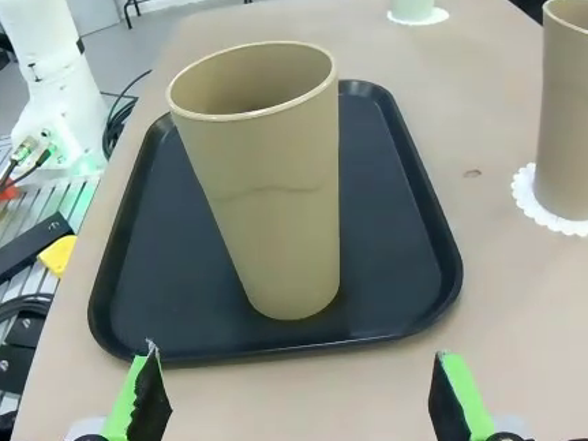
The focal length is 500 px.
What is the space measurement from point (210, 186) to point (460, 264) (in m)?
0.174

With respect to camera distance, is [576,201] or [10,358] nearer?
[576,201]

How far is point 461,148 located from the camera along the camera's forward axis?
439 mm

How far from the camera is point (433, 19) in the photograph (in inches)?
27.39

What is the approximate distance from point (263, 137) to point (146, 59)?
313.2 centimetres

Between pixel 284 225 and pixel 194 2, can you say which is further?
pixel 194 2

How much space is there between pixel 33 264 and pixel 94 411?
16.36 inches

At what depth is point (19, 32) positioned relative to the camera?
2.033 feet

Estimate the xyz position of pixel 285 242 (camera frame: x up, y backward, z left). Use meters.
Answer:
(-0.012, -0.267, 0.004)

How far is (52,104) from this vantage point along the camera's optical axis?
72.0 centimetres

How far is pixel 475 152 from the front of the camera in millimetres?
431

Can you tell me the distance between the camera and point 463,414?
0.102m

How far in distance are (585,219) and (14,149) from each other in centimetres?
82.8

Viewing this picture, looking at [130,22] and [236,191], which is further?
[130,22]

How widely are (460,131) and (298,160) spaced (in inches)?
11.25

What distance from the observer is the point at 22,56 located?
664 mm

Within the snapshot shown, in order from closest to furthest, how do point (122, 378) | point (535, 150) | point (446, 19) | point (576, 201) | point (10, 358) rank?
point (122, 378) < point (576, 201) < point (535, 150) < point (10, 358) < point (446, 19)

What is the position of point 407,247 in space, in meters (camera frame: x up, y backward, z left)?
(-0.020, -0.351, -0.082)

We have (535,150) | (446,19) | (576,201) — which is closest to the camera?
(576,201)

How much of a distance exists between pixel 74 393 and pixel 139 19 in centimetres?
409.6

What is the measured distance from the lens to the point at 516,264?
0.328 meters

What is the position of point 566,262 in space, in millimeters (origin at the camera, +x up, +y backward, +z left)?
(-30, -321, -197)

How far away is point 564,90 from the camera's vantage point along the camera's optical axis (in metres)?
0.290
